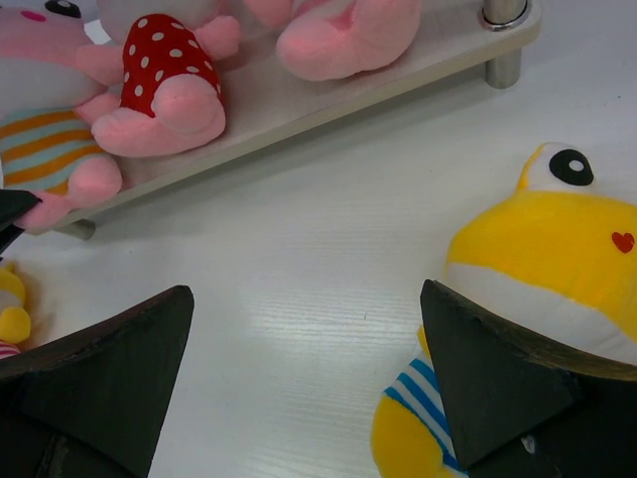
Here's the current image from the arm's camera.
Q1. Along the viewing direction, how far away is the surface at (213, 152) in mm? Number only.
A1. 319

Q2. Along the viewing direction, how far away is the surface at (130, 45) in mm? Number only.
A2. 283

Q3. Along the viewing direction, how far away is the surface at (41, 219) in mm? Number only.
A3. 325

Q4. Along the viewing direction, how far away is the surface at (126, 419) in mm? Number only.
A4. 98

Q5. Along the viewing direction, how far away is the surface at (215, 198) in mm? Number only.
A5. 397

Q6. Along the viewing direction, how far away is the surface at (141, 393) in mm? Number only.
A6. 106

Q7. How far does the surface at (395, 234) lie from the point of view of this shot in mm? Number only.
A7. 313

Q8. What's the as-the-crow-flies distance from the surface at (215, 198) to the surface at (130, 45) in mm? Number only.
A8. 153

